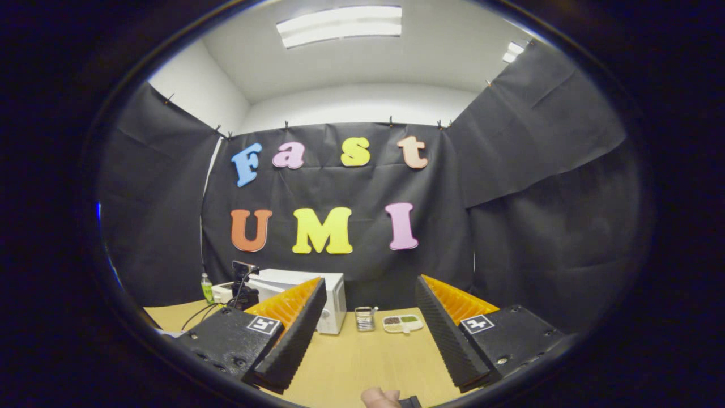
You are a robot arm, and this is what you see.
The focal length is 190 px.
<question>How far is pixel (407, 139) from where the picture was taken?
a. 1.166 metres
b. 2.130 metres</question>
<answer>a. 1.166 metres</answer>
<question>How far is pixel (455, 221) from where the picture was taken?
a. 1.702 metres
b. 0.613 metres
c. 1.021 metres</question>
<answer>c. 1.021 metres</answer>
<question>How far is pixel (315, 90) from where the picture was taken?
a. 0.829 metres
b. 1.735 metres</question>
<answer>b. 1.735 metres</answer>
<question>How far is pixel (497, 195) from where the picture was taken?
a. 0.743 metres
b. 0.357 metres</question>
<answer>a. 0.743 metres</answer>
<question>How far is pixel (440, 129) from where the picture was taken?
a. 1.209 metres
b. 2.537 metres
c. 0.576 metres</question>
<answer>a. 1.209 metres</answer>
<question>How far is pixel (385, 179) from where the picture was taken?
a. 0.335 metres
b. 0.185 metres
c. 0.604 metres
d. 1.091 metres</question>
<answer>d. 1.091 metres</answer>
